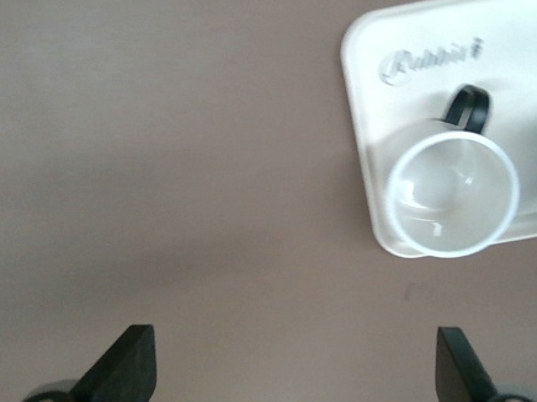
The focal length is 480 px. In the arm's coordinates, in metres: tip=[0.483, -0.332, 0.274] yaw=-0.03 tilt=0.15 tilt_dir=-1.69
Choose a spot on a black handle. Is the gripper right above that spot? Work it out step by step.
Black handle: pixel (467, 112)
Where the gripper would land: (317, 170)
Error right in the picture ≈ 0.118 m
Error up in the picture ≈ 0.056 m
Picture right, in the arm's axes = (cos(yaw), sin(yaw)) = (cos(-0.03), sin(-0.03)) = (1.000, -0.030)
Picture up, in the arm's axes = (-sin(yaw), cos(yaw)) = (0.030, 1.000)
Move = error right × picture right + error up × picture up = 0.118 × (1.000, -0.030) + 0.056 × (0.030, 1.000) = (0.120, 0.052) m
Goal = tip + move = (0.483, -0.332) + (0.120, 0.052) = (0.603, -0.280) m
Length of the move = √(0.120² + 0.052²) = 0.131 m
Lined up (within 0.02 m)? 0.131 ≥ 0.02, so no
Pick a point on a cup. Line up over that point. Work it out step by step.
Cup: pixel (451, 185)
Where the gripper would land: (317, 170)
Error right in the picture ≈ 0.120 m
Error up in the picture ≈ -0.014 m
Picture right, in the arm's axes = (cos(yaw), sin(yaw)) = (cos(-0.03), sin(-0.03)) = (1.000, -0.030)
Picture up, in the arm's axes = (-sin(yaw), cos(yaw)) = (0.030, 1.000)
Move = error right × picture right + error up × picture up = 0.120 × (1.000, -0.030) + (-0.014) × (0.030, 1.000) = (0.120, -0.018) m
Goal = tip + move = (0.483, -0.332) + (0.120, -0.018) = (0.603, -0.350) m
Length of the move = √(0.120² + (-0.018)²) = 0.121 m
Lined up before the move (within 0.02 m)? 0.121 ≥ 0.02, so no
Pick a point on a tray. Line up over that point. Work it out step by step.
Tray: pixel (527, 41)
Where the gripper would land: (317, 170)
Error right in the picture ≈ 0.178 m
Error up in the picture ≈ 0.110 m
Picture right, in the arm's axes = (cos(yaw), sin(yaw)) = (cos(-0.03), sin(-0.03)) = (1.000, -0.030)
Picture up, in the arm's axes = (-sin(yaw), cos(yaw)) = (0.030, 1.000)
Move = error right × picture right + error up × picture up = 0.178 × (1.000, -0.030) + 0.110 × (0.030, 1.000) = (0.181, 0.105) m
Goal = tip + move = (0.483, -0.332) + (0.181, 0.105) = (0.664, -0.227) m
Length of the move = √(0.181² + 0.105²) = 0.209 m
Lined up before the move (within 0.02 m)? 0.209 ≥ 0.02, so no
